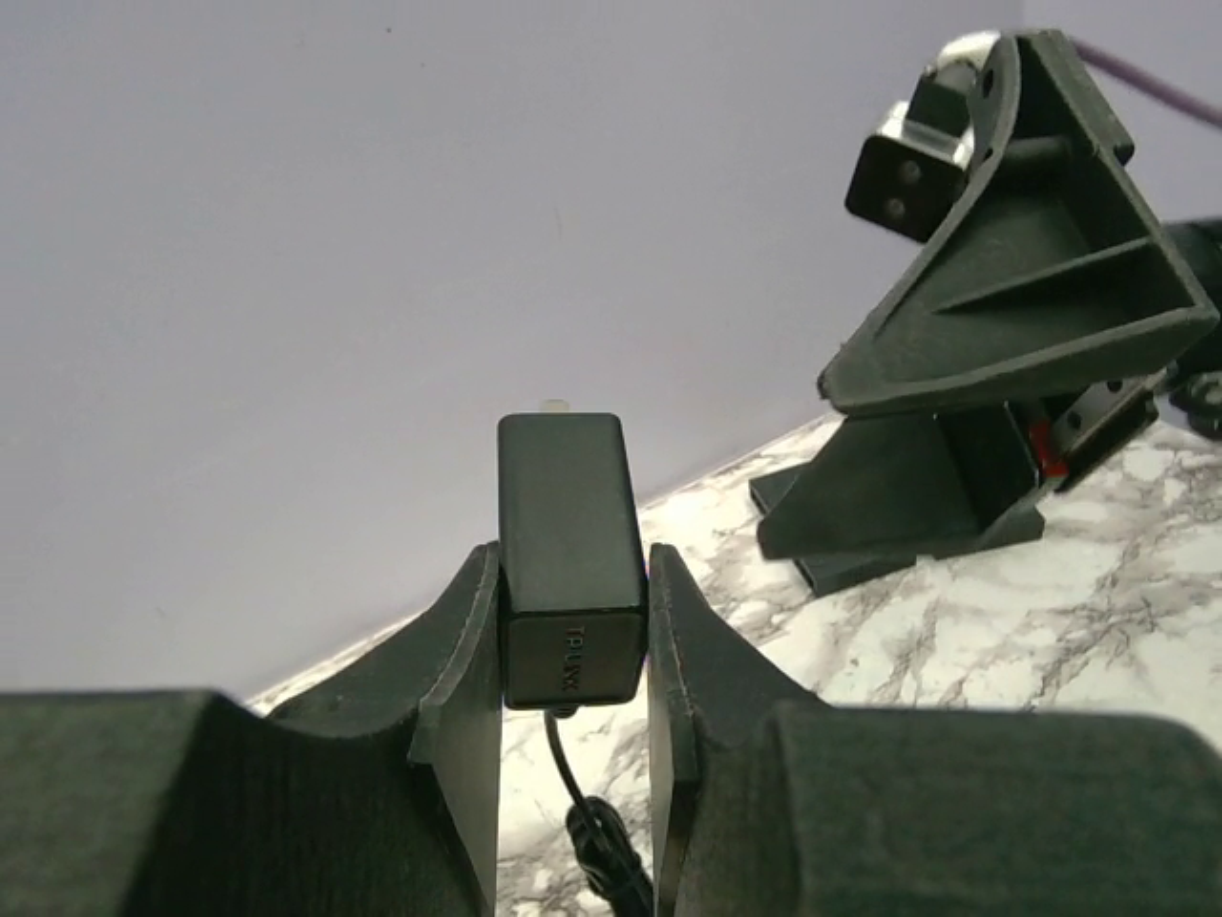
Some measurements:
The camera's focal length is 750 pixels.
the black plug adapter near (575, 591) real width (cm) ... 2.5
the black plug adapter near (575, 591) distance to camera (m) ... 0.129
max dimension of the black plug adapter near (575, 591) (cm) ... 5.8
